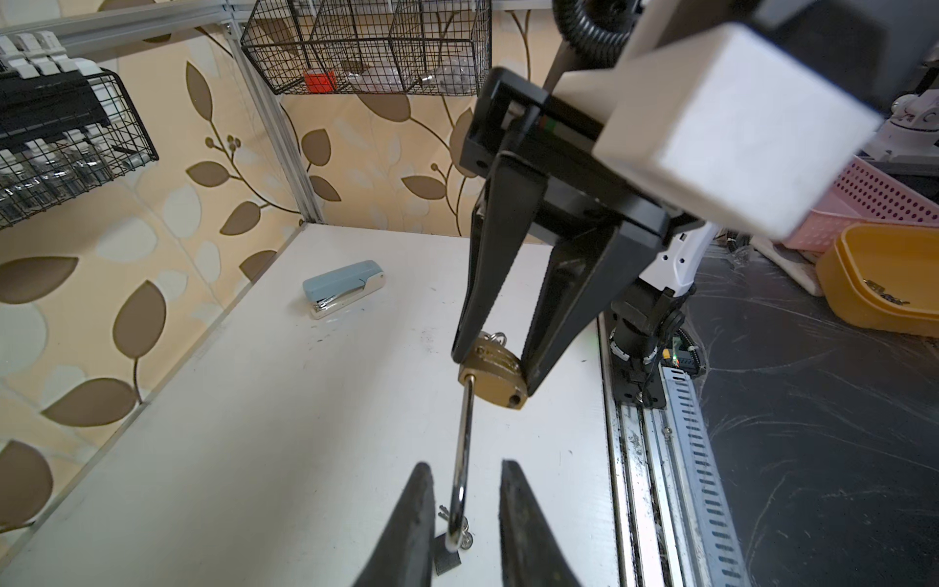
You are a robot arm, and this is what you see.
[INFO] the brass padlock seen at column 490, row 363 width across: 2.8 cm
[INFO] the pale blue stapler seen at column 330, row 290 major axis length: 14.2 cm
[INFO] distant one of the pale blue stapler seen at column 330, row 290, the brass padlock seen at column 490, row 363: the pale blue stapler
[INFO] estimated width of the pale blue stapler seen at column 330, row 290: 6.5 cm
